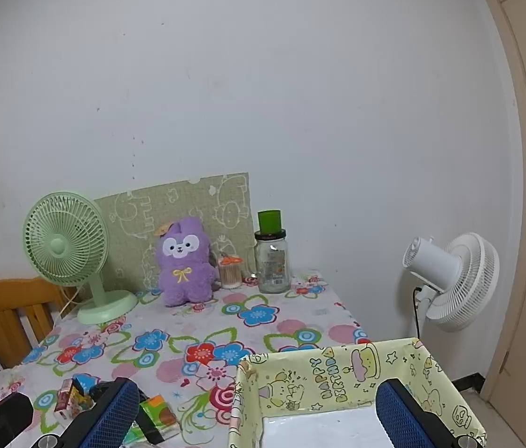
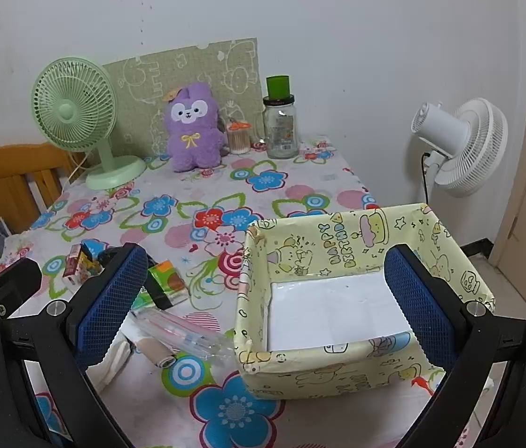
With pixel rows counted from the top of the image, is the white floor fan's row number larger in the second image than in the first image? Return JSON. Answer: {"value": "no"}
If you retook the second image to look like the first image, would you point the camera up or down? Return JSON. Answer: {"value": "up"}
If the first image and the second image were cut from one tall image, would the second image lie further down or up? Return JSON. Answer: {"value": "down"}
